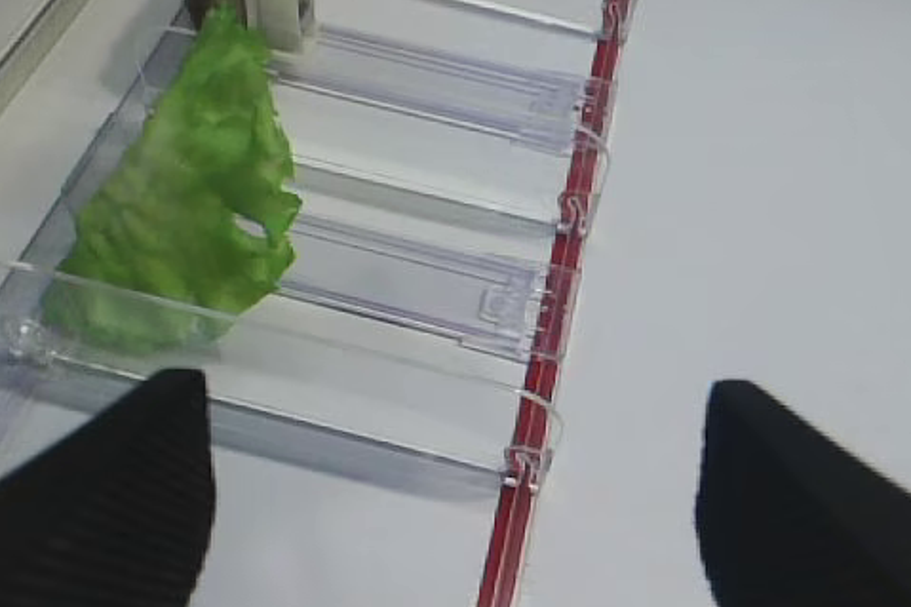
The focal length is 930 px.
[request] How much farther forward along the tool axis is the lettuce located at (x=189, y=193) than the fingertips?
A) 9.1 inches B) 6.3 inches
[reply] B
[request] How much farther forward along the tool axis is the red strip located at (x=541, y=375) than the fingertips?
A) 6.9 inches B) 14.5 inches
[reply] A
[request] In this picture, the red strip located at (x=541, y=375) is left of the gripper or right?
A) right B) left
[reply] A
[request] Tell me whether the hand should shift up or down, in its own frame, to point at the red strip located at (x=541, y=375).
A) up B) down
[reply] B
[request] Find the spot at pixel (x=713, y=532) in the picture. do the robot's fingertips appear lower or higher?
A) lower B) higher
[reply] B
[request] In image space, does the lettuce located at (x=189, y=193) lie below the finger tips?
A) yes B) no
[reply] B
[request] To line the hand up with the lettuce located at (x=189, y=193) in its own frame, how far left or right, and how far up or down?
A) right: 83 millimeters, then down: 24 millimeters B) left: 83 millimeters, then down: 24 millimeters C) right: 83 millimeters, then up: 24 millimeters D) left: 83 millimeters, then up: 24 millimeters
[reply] B
